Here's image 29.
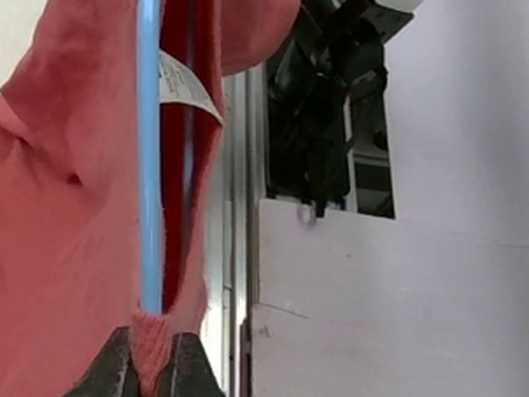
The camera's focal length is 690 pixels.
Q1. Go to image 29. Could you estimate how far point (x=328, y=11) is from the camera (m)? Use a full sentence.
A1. The distance between the camera and point (x=328, y=11) comes out to 0.497 m.

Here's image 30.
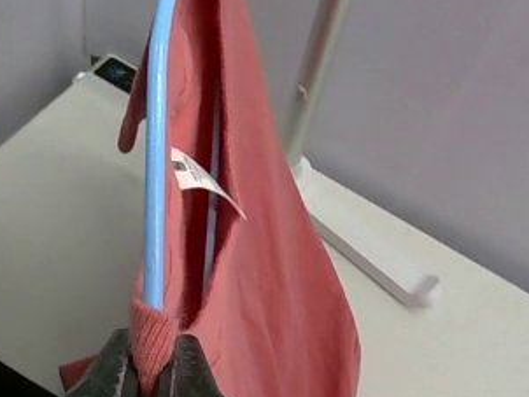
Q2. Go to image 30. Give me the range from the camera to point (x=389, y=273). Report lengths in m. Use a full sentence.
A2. From where the picture was taken, point (x=389, y=273) is about 0.637 m away.

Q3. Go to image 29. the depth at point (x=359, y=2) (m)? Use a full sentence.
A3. The distance from the camera to point (x=359, y=2) is 0.483 m.

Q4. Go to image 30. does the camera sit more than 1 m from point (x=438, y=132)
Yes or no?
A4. no

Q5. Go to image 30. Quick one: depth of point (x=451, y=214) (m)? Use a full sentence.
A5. The range from the camera to point (x=451, y=214) is 0.690 m.

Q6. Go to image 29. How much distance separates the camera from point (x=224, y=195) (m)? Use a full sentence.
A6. The camera is separated from point (x=224, y=195) by 0.552 m.

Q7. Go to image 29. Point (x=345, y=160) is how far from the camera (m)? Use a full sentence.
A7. Point (x=345, y=160) has a depth from the camera of 0.599 m.

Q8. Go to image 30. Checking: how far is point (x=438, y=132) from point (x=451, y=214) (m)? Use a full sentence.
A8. The Euclidean distance from point (x=438, y=132) to point (x=451, y=214) measures 0.094 m.

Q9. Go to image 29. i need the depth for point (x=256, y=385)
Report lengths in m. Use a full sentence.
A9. The z-distance from the camera to point (x=256, y=385) is 0.483 m.

